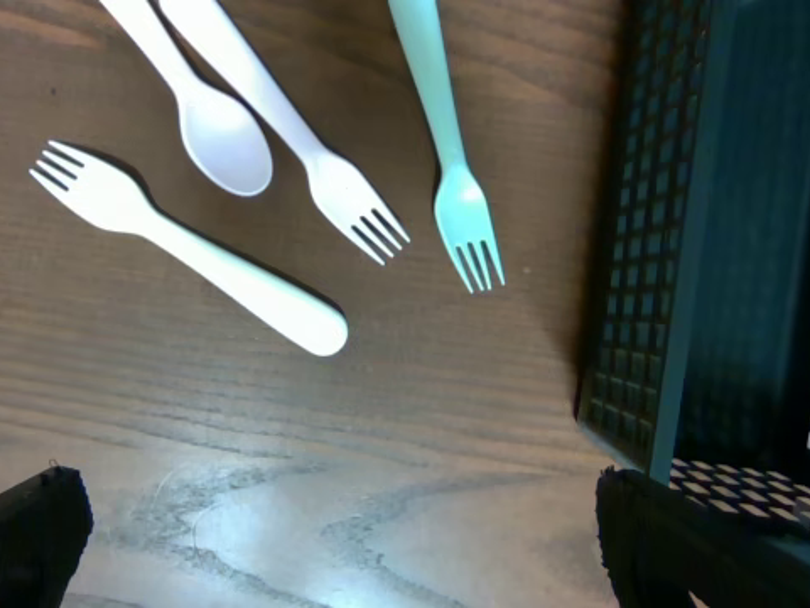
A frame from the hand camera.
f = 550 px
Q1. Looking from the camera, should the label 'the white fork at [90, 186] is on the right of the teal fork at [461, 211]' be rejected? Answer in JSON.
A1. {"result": "yes"}

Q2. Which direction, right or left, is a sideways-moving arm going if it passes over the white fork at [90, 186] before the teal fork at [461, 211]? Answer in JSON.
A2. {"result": "right"}

